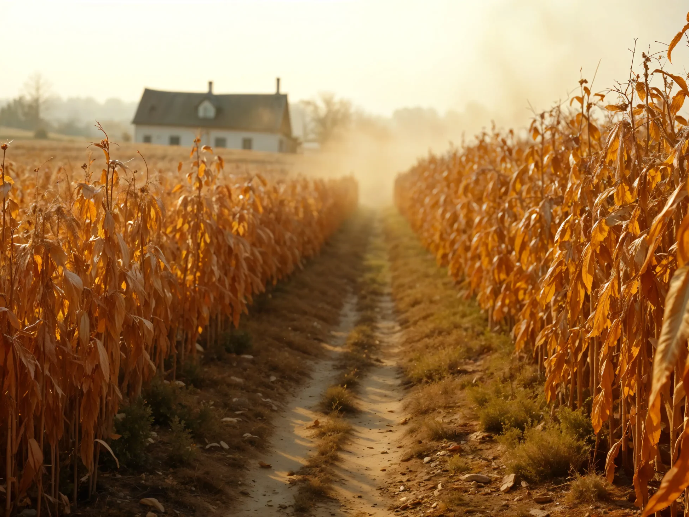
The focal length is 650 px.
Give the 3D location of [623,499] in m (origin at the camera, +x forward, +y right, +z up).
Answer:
(3.90, 1.64, -1.41)

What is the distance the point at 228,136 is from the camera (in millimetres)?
51181

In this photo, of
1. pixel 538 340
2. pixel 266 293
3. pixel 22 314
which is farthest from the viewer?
pixel 266 293

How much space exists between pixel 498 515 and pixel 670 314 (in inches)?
92.1

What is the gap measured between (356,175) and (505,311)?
60.9 m

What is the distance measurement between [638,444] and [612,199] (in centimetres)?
175

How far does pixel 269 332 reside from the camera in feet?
27.8

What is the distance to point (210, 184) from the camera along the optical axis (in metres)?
7.24

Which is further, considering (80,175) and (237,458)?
(80,175)

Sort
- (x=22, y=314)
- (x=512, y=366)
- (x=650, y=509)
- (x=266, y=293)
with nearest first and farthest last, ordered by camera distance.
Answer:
(x=650, y=509) < (x=22, y=314) < (x=512, y=366) < (x=266, y=293)

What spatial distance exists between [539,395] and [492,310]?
267cm

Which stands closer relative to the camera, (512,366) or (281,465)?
(281,465)

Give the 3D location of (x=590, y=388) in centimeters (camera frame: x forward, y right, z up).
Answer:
(528, 195, -104)

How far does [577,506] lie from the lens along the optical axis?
153 inches

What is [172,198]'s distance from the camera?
779 centimetres

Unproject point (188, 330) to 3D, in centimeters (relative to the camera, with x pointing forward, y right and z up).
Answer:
(652, -157, -72)

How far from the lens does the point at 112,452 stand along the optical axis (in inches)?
157

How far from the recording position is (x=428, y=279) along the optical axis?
12046 mm

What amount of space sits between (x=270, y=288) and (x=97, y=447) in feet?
22.1

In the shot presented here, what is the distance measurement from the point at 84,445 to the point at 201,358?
3.23m

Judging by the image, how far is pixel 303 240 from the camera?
13157 millimetres

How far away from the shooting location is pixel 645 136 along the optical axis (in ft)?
18.8

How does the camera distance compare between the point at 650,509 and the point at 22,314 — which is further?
the point at 22,314
